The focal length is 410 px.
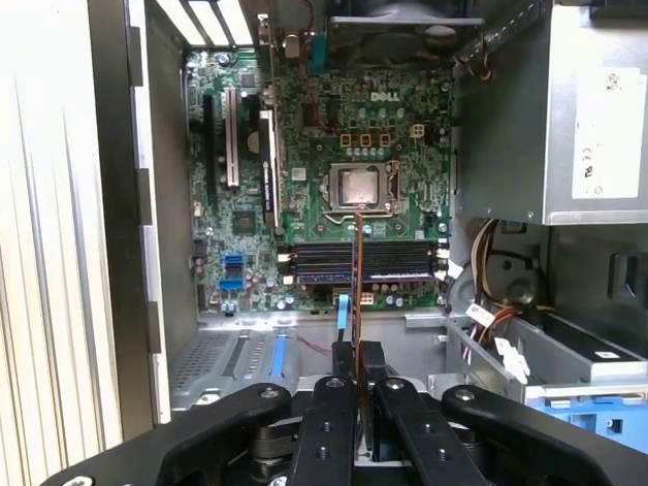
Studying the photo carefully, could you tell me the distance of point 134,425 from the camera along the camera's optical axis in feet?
0.789

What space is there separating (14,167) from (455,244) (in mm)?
431

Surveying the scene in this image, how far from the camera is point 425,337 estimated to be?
42.5cm

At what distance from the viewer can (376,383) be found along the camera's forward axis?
128 mm

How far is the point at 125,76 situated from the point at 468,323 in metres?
0.358

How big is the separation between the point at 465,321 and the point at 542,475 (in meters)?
0.330

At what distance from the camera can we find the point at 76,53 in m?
0.373

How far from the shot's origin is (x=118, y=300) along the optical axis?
0.762 ft

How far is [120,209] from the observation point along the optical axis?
22.7 centimetres

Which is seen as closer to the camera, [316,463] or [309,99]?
[316,463]

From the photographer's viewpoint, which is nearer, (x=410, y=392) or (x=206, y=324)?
(x=410, y=392)

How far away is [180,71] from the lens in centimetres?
36.4

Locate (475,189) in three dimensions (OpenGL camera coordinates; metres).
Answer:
(0.132, 0.047, -0.356)

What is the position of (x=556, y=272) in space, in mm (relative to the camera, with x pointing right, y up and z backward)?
(229, -29, -398)

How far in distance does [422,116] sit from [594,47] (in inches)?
6.17

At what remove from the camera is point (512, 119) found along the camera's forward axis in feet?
0.944

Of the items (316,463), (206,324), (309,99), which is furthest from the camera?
(206,324)

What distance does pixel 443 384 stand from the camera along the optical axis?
1.209 feet

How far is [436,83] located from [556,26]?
145mm

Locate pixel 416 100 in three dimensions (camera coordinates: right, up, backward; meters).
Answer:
(0.086, 0.133, -0.380)

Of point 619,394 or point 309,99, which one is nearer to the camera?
point 619,394

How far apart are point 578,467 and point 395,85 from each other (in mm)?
353

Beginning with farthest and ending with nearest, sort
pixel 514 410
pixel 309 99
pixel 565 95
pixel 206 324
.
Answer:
1. pixel 206 324
2. pixel 309 99
3. pixel 565 95
4. pixel 514 410
